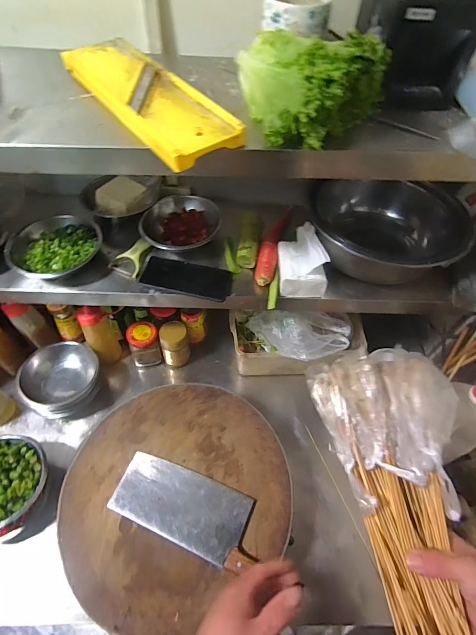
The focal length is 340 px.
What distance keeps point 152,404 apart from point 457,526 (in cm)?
61.3

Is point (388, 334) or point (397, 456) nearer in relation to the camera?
point (397, 456)

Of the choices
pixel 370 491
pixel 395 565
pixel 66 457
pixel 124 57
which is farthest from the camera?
pixel 66 457

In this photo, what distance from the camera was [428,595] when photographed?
1.252 ft

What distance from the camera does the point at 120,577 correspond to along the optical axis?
0.559 m

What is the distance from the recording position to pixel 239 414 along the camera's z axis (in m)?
0.723

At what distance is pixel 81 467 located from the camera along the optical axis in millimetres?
657

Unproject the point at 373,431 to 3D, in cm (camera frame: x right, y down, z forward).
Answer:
(18.0, 15.2, 45.7)

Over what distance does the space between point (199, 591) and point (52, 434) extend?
464 millimetres

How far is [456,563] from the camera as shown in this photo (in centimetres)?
38.0

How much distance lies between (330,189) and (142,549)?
2.407 ft

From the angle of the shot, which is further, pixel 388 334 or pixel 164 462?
pixel 388 334

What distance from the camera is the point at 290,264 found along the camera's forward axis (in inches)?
24.92

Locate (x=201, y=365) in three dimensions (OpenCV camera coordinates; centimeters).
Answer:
(-9.8, 13.0, 92.4)

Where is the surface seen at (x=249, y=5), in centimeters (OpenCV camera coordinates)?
(1.9, -53.1, 58.5)

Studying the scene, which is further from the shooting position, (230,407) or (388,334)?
(388,334)

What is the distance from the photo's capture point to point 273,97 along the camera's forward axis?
0.417 meters

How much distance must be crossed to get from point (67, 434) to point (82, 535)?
0.806 feet

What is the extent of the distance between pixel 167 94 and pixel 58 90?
196 millimetres

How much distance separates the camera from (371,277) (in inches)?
28.88

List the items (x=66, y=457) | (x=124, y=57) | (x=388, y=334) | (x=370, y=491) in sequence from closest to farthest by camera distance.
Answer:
(x=370, y=491) → (x=124, y=57) → (x=66, y=457) → (x=388, y=334)

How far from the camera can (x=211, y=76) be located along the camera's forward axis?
0.533m

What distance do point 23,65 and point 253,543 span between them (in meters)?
0.880
